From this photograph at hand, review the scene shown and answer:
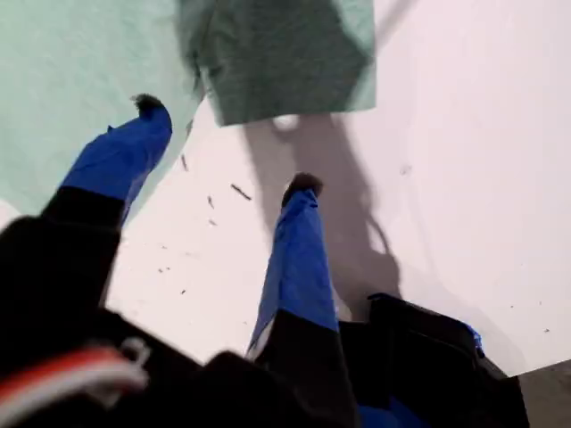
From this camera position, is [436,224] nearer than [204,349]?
Yes

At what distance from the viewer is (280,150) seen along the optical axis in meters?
0.250

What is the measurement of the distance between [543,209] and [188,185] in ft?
0.678

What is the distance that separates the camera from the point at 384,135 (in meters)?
0.229

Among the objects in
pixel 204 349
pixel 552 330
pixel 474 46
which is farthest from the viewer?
pixel 204 349

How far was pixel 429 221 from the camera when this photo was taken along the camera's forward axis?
254 millimetres

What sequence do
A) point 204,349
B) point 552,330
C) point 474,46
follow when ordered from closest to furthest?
point 474,46, point 552,330, point 204,349

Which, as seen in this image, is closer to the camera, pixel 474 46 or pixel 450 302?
pixel 474 46

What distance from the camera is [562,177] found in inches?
8.72

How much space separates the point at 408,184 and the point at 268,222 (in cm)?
9.2

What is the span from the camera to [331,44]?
208 mm

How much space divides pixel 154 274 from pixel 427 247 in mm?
209

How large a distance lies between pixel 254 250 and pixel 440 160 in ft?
0.447

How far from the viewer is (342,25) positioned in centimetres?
20.2

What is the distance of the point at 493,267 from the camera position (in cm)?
26.2

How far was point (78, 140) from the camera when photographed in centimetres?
28.6

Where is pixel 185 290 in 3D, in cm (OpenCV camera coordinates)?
(-7.8, 6.1, 35.1)

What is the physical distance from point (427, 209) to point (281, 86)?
0.107 metres

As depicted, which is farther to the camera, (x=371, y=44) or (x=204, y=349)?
(x=204, y=349)

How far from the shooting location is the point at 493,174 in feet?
0.750

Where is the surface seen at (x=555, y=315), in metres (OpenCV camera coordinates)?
(0.167, 0.062, 0.272)

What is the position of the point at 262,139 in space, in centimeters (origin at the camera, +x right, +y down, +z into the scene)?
(-1.1, -4.3, 24.9)

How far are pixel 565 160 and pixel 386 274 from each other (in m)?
0.118
